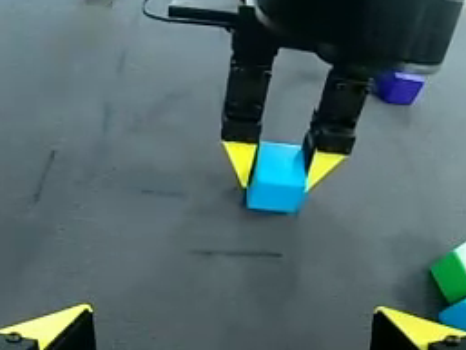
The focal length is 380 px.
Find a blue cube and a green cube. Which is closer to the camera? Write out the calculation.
Blue cube: pixel (276, 191), depth ≈ 22.3 cm
Green cube: pixel (465, 269), depth ≈ 20.1 cm
Comparison: 20.1 < 22.3
Answer: green cube
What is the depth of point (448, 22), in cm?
9.5
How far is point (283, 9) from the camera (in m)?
0.103
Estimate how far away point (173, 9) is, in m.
0.163
